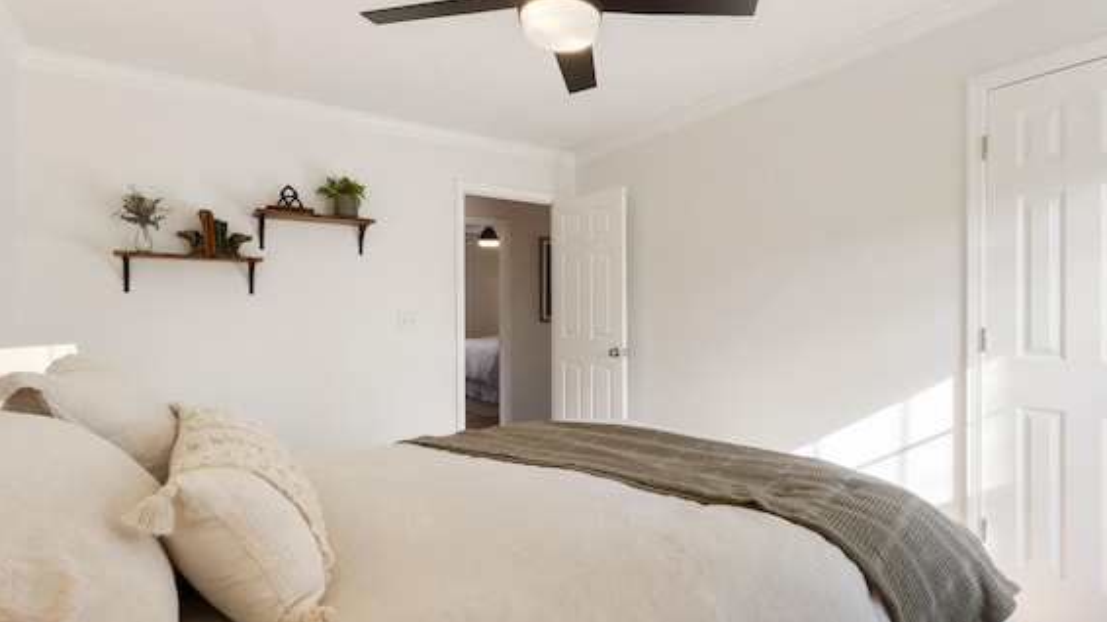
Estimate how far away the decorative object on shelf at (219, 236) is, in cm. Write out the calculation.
Endpoints: (199, 236), (249, 236)
Actual span ≈ 26.5 cm
Apparent span = 249 − 199 = 50 px
Focal length ≈ 590 px
Distance from the camera = focal length × actual span / apparent span = 590 × 26.5 / 50 = 312.7 cm
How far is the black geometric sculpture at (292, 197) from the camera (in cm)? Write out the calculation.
Endpoints: (267, 205), (314, 211)
Actual span ≈ 27.5 cm
Apparent span = √((314 − 267)² + (211 − 205)²) = 47 px
Distance from the camera = focal length × actual span / apparent span = 590 × 27.5 / 47 = 345.2 cm
